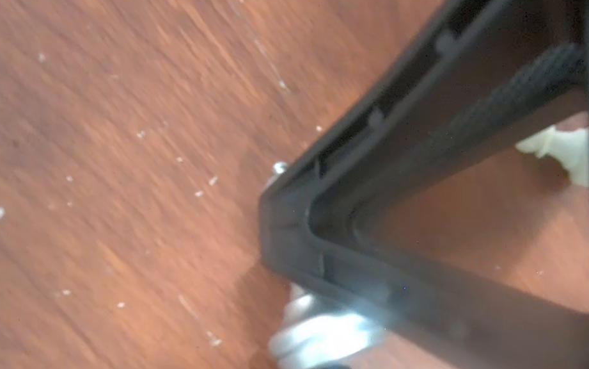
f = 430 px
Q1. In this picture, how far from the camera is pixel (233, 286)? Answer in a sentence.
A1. Its depth is about 0.101 m.

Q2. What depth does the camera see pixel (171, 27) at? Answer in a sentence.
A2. The depth is 0.114 m.

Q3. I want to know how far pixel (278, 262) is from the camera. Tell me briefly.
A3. 0.089 m.

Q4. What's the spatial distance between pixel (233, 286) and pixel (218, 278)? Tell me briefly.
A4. About 0.004 m.

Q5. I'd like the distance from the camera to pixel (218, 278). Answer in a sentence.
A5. The camera is 0.101 m from pixel (218, 278).

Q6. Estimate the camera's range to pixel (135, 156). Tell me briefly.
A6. Approximately 0.106 m.

